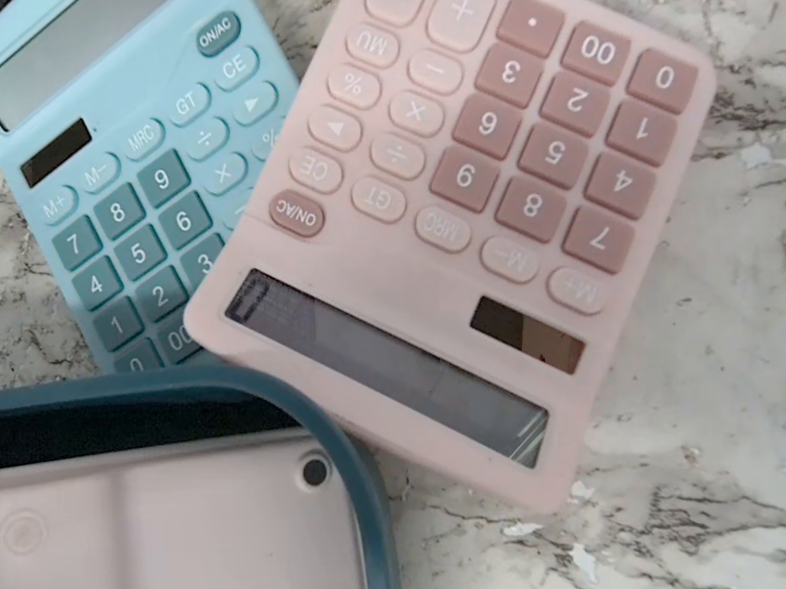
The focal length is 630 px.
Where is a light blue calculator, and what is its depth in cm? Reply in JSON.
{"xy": [126, 84], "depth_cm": 22.3}
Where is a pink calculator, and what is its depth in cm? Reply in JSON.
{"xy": [429, 273], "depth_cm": 18.8}
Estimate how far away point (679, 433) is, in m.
0.196
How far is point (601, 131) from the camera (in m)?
0.190
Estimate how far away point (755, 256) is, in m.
0.194
